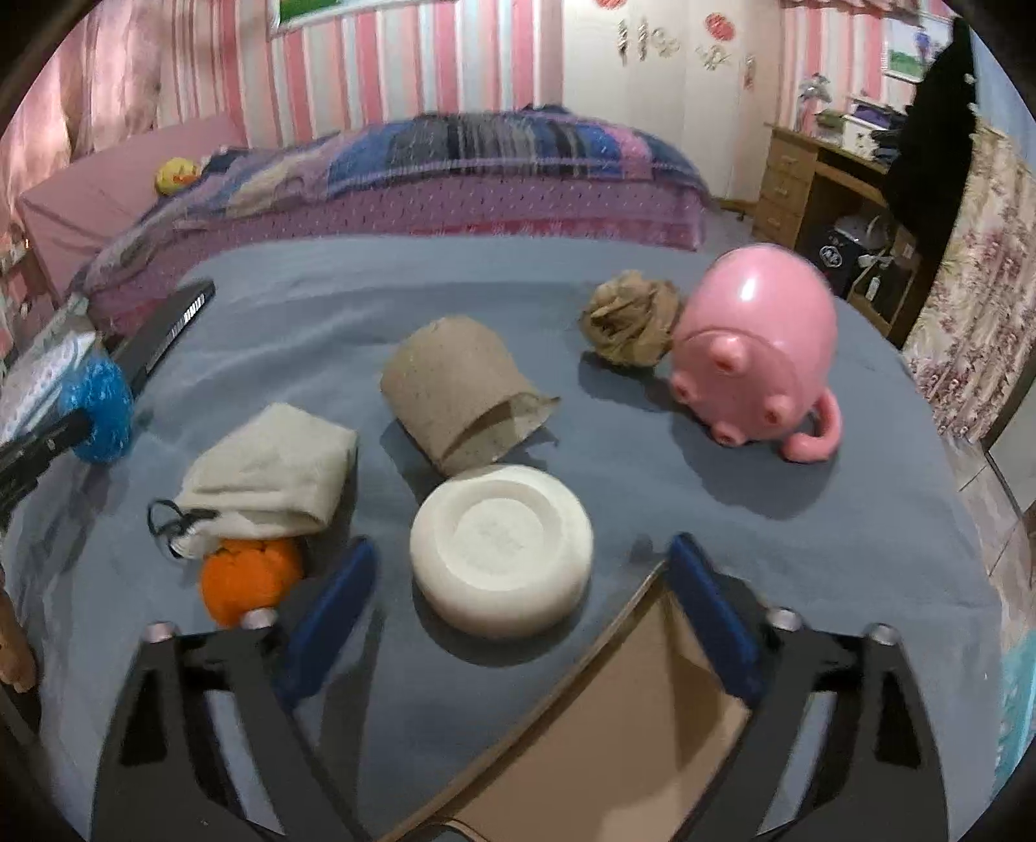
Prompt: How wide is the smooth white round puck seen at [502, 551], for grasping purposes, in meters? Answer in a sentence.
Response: The span of the smooth white round puck seen at [502, 551] from edge to edge is 0.057 meters.

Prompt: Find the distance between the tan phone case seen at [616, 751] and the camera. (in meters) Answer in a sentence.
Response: The z-distance from the camera to the tan phone case seen at [616, 751] is 0.083 meters.

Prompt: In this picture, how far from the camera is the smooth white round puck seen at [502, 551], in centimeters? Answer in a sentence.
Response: From the lens, the smooth white round puck seen at [502, 551] is about 11.6 centimeters away.

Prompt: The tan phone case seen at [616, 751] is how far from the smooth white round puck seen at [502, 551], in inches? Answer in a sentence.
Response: Going straight from the smooth white round puck seen at [502, 551] to the tan phone case seen at [616, 751] covers 2.8 inches.

